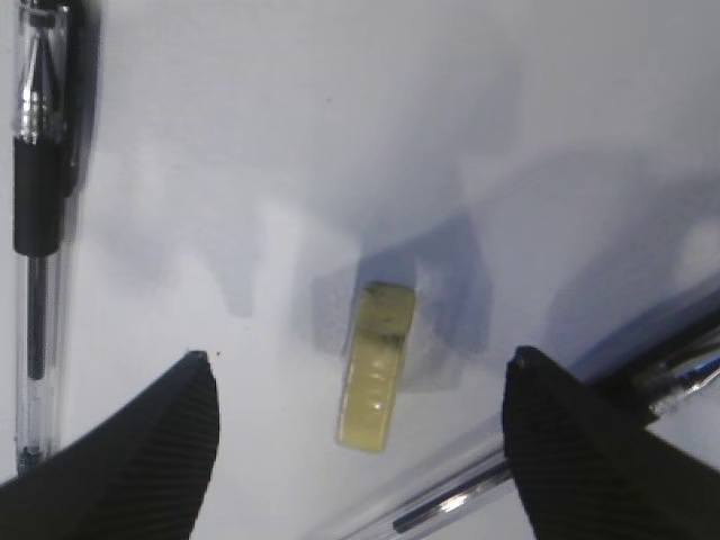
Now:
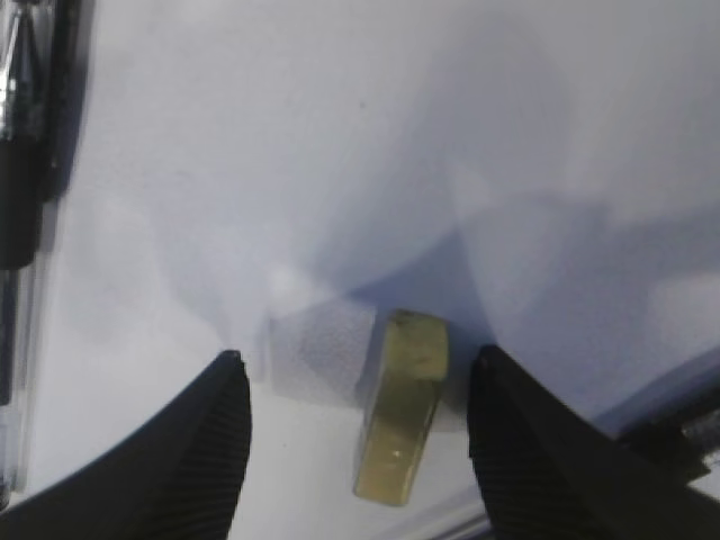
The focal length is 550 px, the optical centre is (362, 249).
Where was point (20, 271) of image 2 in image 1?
[48, 258]
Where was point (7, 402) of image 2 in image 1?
[40, 377]
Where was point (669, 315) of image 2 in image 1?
[611, 276]
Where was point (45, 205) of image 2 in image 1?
[67, 199]
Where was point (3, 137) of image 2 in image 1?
[30, 142]
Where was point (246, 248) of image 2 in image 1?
[239, 230]
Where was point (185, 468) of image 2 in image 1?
on the gripper
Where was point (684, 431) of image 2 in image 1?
[634, 383]
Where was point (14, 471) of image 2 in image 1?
[48, 441]
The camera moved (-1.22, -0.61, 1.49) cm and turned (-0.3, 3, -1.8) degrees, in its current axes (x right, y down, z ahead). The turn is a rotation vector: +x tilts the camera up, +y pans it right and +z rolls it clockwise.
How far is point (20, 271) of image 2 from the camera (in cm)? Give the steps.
Same point in image 1: (48, 258)
Lens distortion: small
With the camera's turn undone = (48, 258) rotated by (0.3, -3, 1.8) degrees = (9, 245)
Shift in y = 245 - 271 = -26 px
Pixels from centre = 245 - 249 = -4 px
Depth = (focal length × move down - pixels from centre × move ahead) / shift = (550 × (-0.61) - (-4) × 1.49) / (-26) = (-335.5 - (-5.96)) / (-26) = -329.54 / (-26) = 12.7 cm
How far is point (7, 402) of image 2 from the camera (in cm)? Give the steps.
Same point in image 1: (40, 377)
Lens distortion: small
With the camera's turn undone = (40, 377) rotated by (0.3, -3, 1.8) degrees = (-4, 367)
Shift in y = 367 - 402 = -35 px
Pixels from centre = 367 - 249 = 118 px
Depth = (focal length × move down - pixels from centre × move ahead) / shift = (550 × (-0.61) - 118 × 1.49) / (-35) = (-335.5 - 175.82) / (-35) = -511.32 / (-35) = 14.6 cm
